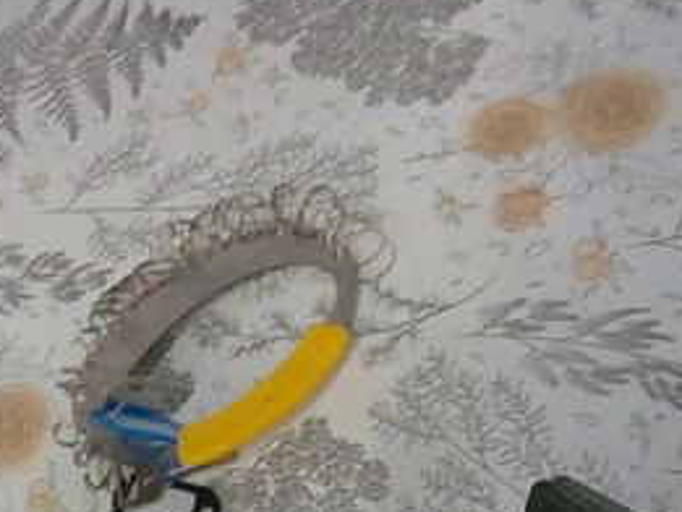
Operator: How far away from the viewer does the surface at (134, 348) sit?
Options: 21.9 centimeters | 44.2 centimeters
Robot: 44.2 centimeters
Operator: Compute the depth of the surface at (90, 241) in camera coordinates.
Options: 33.0 centimeters | 47.5 centimeters | 22.9 centimeters
Robot: 47.5 centimeters
Operator: Which is farther away in this picture, the surface at (105, 173) or the surface at (589, 325)?
Options: the surface at (589, 325) | the surface at (105, 173)
Robot: the surface at (105, 173)
Operator: How far back from the lens is the surface at (87, 333)?
Options: 83.5 centimeters | 45.2 centimeters
Robot: 45.2 centimeters
Operator: what's the real distance the surface at (105, 173) to the surface at (589, 325)
Options: 13.6 centimeters | 41.5 centimeters | 7.8 centimeters | 23.7 centimeters
Robot: 23.7 centimeters
Operator: I need the actual distance from the surface at (469, 11) to the surface at (87, 333), not the on-screen one.
Options: 14.3 centimeters | 34.7 centimeters | 22.3 centimeters | 9.2 centimeters
Robot: 22.3 centimeters
